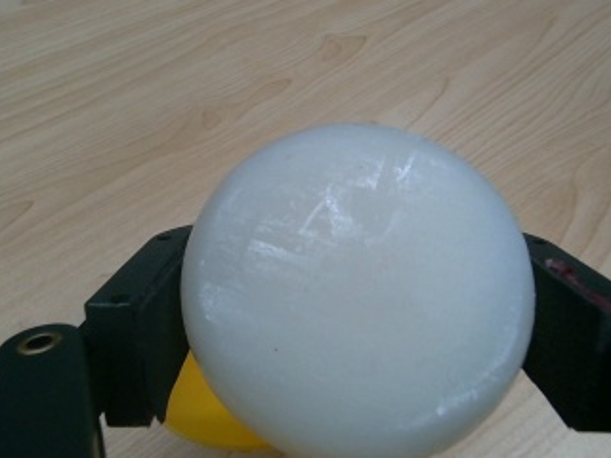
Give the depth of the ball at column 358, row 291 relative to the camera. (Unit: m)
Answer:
~0.063 m.
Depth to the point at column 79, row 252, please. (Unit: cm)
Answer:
~20.1 cm.
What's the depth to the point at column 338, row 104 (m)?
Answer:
~0.254 m.
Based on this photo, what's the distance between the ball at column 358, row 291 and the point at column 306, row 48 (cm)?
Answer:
~25.0 cm.
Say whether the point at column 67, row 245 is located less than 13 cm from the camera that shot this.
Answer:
No.
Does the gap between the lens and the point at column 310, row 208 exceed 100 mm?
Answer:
No.
